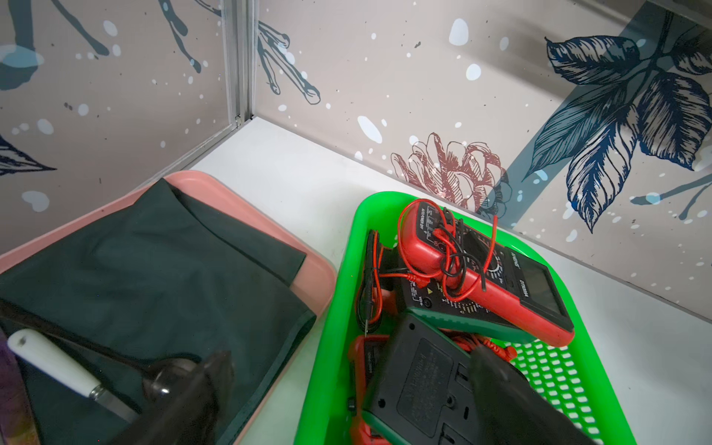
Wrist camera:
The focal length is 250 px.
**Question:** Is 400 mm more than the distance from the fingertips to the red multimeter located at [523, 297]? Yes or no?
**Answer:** Yes

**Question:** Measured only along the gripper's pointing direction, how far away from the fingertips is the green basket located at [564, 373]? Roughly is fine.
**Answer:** Roughly 97 mm

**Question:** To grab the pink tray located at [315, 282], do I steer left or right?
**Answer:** Left

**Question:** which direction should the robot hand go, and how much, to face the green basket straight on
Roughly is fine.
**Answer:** Right: 217 mm, down: 158 mm

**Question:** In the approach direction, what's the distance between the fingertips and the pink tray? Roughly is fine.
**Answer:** Roughly 182 mm

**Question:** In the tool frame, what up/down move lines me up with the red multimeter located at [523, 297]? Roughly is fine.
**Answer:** Down: 84 mm

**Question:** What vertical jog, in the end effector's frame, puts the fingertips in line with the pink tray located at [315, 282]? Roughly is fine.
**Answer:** Down: 120 mm

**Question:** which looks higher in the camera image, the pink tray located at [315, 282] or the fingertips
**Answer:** The pink tray located at [315, 282]

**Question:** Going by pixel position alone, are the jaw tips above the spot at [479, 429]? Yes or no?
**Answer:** Yes

